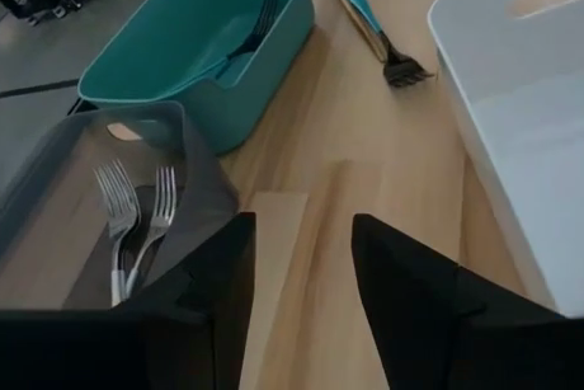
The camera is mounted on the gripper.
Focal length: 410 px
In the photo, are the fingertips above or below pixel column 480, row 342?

above

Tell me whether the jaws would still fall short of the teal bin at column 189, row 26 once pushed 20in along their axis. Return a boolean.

false

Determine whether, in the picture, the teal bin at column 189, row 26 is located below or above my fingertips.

above

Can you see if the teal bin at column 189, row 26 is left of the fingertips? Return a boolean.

true

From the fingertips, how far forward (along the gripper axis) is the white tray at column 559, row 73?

145mm

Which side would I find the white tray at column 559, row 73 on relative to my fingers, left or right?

right

